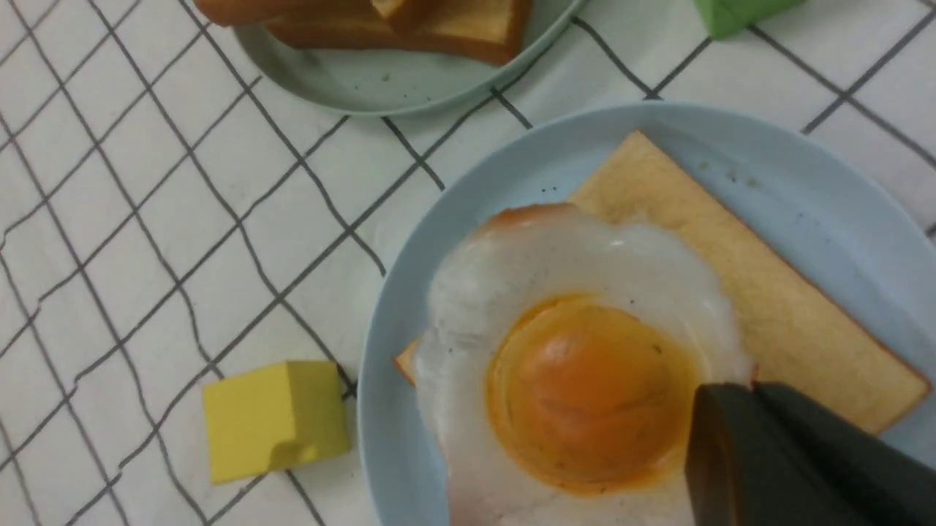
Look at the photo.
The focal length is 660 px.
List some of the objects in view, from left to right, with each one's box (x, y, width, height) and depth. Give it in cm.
yellow cube: [203, 361, 147, 123]; 23.8 cm
green plate: [233, 0, 352, 117]; 29.7 cm
toasted bread slice: [266, 0, 266, 64]; 26.1 cm
light blue plate: [358, 102, 578, 424]; 21.5 cm
toasted bread slice: [393, 338, 26, 48]; 24.3 cm
toasted bread slice: [569, 132, 362, 300]; 20.2 cm

